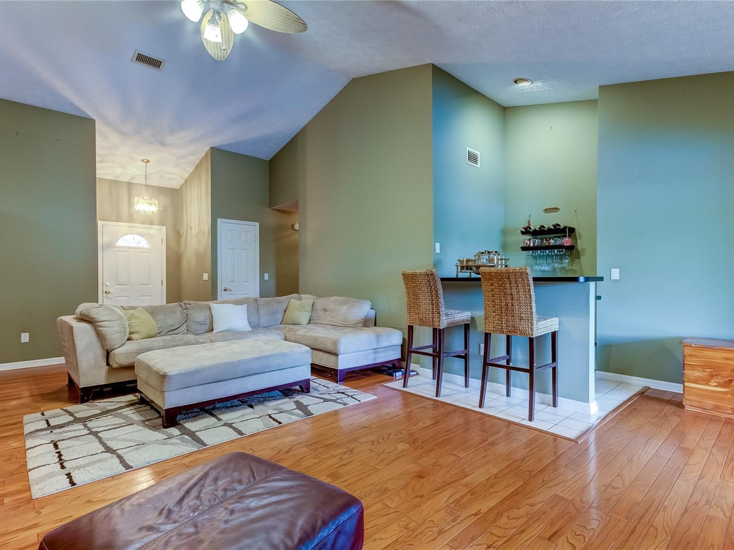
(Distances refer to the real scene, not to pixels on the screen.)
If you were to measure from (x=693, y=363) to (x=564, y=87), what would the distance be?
3.16 meters

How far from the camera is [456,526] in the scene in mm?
1768

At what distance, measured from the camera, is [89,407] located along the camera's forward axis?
3.44 m

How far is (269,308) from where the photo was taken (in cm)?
535

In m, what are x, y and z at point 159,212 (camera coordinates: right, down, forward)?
(-4.05, -1.23, 8.00)

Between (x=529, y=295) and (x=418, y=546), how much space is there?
1.95m

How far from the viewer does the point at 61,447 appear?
2.62 meters

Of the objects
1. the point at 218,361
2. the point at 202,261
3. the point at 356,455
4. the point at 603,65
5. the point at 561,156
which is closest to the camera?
the point at 356,455

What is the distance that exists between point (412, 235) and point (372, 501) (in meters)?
3.11

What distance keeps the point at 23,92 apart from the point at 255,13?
3.97 metres

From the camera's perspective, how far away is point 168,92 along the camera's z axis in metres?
5.03

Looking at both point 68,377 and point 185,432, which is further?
point 68,377

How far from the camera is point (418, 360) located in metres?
4.51

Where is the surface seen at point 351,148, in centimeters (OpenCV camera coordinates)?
(-20, -170, 544)

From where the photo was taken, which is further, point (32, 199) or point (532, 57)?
point (32, 199)

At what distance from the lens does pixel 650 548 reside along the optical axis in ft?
5.23

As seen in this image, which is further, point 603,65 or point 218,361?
point 603,65

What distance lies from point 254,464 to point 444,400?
2.43m

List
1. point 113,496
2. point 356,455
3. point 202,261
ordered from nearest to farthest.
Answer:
1. point 113,496
2. point 356,455
3. point 202,261

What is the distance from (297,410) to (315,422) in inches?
11.6

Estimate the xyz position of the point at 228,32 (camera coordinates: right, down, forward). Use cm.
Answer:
(-91, -160, 267)

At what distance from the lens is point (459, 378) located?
4044mm

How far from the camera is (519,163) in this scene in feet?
17.6
